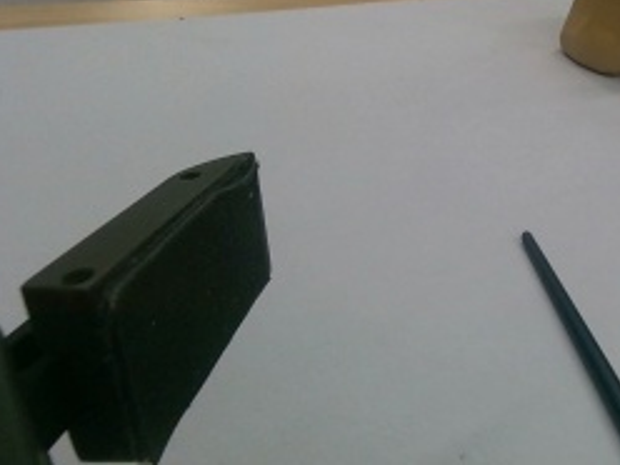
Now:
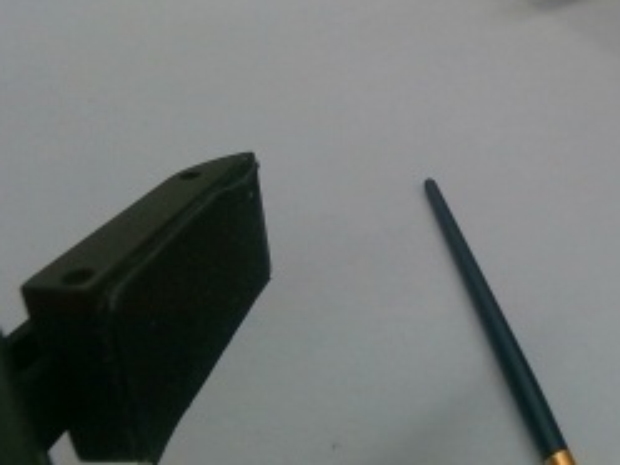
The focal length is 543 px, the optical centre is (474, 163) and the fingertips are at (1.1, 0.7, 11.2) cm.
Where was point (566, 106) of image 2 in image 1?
out of view
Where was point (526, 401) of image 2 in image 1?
[617, 407]
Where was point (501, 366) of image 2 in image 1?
[594, 380]
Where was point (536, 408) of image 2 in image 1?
out of view
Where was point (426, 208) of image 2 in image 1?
[519, 257]
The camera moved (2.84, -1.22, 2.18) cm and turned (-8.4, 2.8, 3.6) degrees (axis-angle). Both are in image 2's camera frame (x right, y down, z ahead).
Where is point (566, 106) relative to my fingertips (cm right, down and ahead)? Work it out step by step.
In image 1: out of view, so can't triangulate
Depth by eye ≈ 27.6 cm
Right of the camera = (x - centre x) * depth / focal length = (566 - 474) * 27.6 / 543 = 4.7 cm
Down from the camera = (y - centre y) * depth / focal length = (106 - 163) * 27.6 / 543 = -2.9 cm
Offset = (right, down, depth) - fingertips = (4.7, -2.9, 27.6) - (1.1, 0.7, 11.2) = (3.6, -3.6, 16.4) cm
Is that point where the fingertips would close? no
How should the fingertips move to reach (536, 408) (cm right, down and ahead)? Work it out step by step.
In image 1: out of view, so can't triangulate
Depth by eye ≈ 15.0 cm
Right of the camera = (x - centre x) * depth / focal length = (536 - 474) * 15.0 / 543 = 1.7 cm
Down from the camera = (y - centre y) * depth / focal length = (408 - 163) * 15.0 / 543 = 6.8 cm
Offset = (right, down, depth) - fingertips = (1.7, 6.8, 15.0) - (1.1, 0.7, 11.2) = (0.6, 6.1, 3.8) cm
Is that point where the fingertips would close? no
